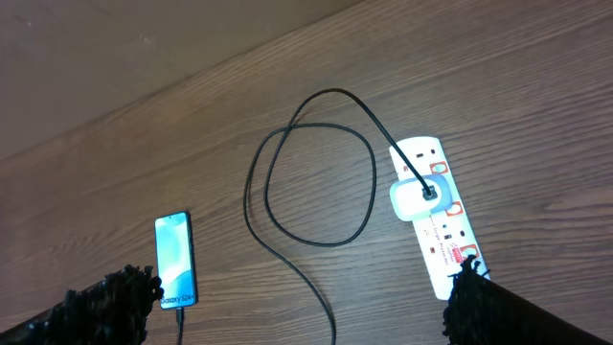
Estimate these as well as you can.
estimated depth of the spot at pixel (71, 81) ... 0.568 m
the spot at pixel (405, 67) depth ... 0.464 m
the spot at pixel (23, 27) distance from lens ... 0.444 m
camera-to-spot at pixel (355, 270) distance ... 0.438 m
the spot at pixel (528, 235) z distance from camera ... 0.375 m
